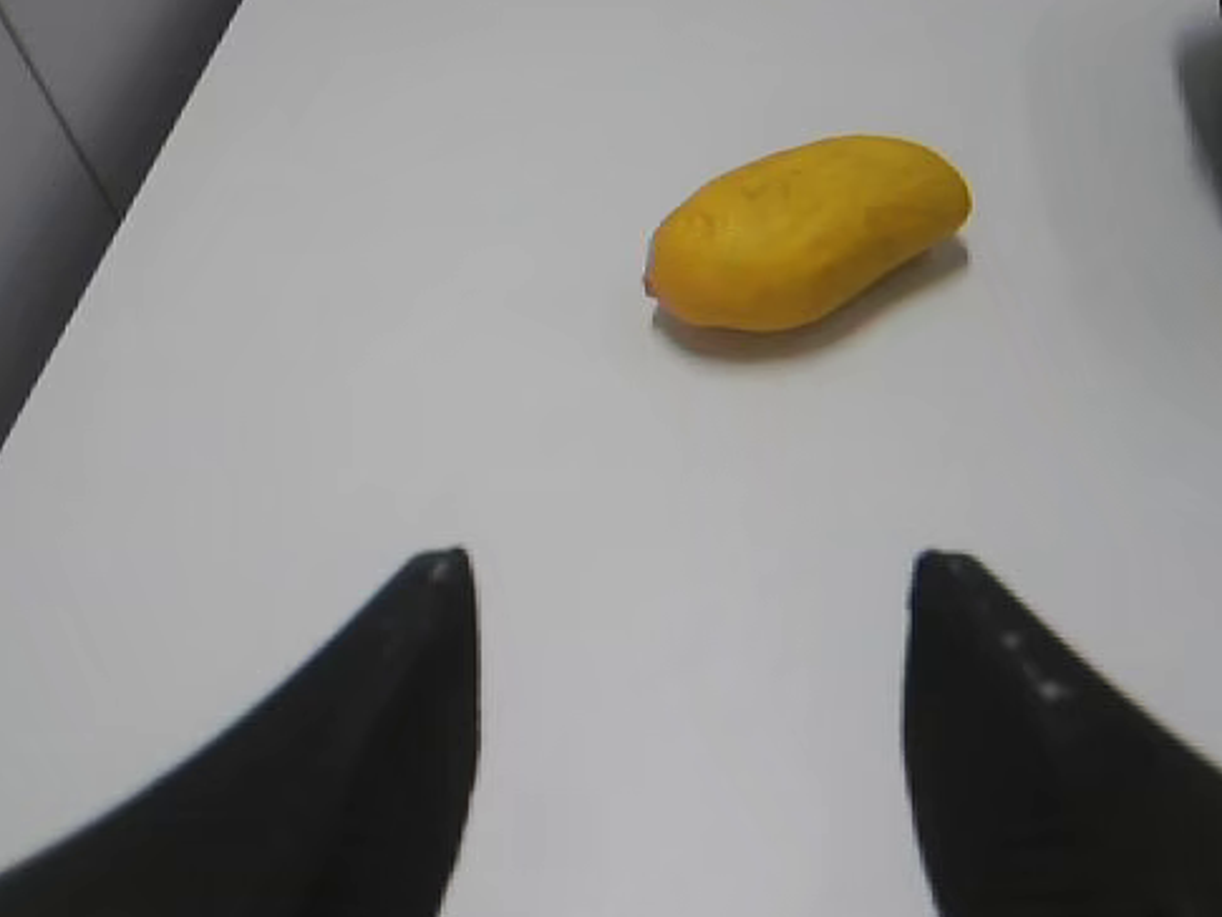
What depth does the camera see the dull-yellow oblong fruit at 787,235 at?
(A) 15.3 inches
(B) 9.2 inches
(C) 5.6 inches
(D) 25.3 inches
(A)
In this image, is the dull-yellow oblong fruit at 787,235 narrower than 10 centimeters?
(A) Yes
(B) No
(A)
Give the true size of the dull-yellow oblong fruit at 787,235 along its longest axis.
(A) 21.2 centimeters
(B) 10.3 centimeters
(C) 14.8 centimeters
(B)
